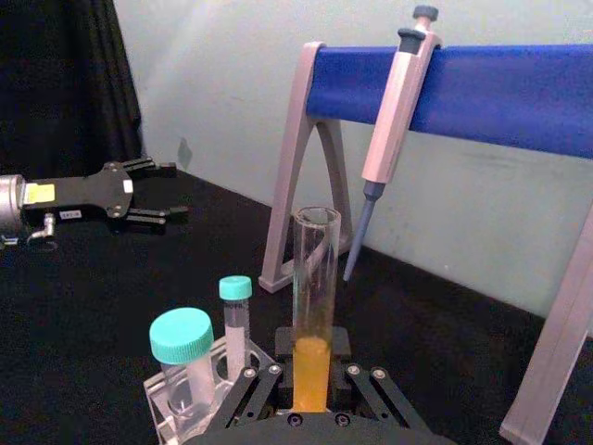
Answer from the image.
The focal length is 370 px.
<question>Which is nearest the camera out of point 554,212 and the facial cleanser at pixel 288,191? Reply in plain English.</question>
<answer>No facial cleanser in view, so I can't say.</answer>
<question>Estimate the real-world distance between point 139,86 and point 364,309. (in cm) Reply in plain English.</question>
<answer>approx 79.6 cm</answer>
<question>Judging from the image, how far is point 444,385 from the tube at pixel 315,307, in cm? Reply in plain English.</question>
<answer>That's roughly 24.6 cm.</answer>
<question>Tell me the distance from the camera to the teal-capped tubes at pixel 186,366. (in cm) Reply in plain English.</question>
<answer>About 20.1 cm from the camera.</answer>
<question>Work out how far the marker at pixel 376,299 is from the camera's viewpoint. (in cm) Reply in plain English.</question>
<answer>I can't find the marker in this picture.</answer>
